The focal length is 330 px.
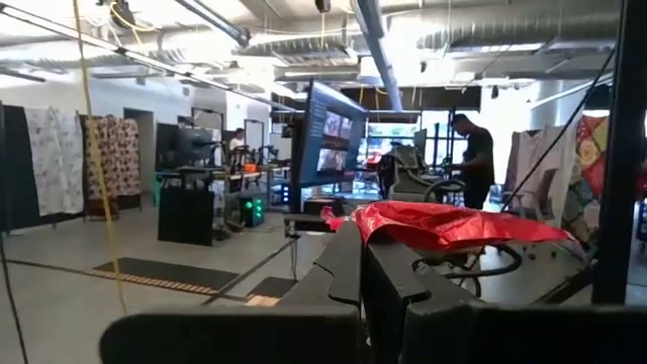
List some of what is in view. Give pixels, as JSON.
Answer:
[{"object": "table", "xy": [442, 172]}]

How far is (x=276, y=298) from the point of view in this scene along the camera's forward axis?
2704 mm

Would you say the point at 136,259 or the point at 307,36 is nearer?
the point at 136,259

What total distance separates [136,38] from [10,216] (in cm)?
286.9

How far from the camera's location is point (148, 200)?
231.47 inches

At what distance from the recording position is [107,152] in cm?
516.2

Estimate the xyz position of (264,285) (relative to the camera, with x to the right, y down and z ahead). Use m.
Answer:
(-0.554, 0.903, 2.941)

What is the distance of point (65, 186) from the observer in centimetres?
484.9

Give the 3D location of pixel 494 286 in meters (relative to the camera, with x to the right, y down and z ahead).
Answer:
(1.528, 0.918, 2.943)

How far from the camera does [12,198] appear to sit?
4221mm

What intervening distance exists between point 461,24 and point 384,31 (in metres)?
0.819

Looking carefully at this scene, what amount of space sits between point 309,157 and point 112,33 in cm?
456.7

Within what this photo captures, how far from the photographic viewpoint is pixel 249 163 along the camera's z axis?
501.4 centimetres

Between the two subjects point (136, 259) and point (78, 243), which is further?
point (78, 243)

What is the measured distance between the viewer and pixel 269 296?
2.723m

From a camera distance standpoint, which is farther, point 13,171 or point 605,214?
point 13,171

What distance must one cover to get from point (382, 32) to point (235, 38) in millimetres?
1942

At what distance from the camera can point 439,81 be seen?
4.870 metres
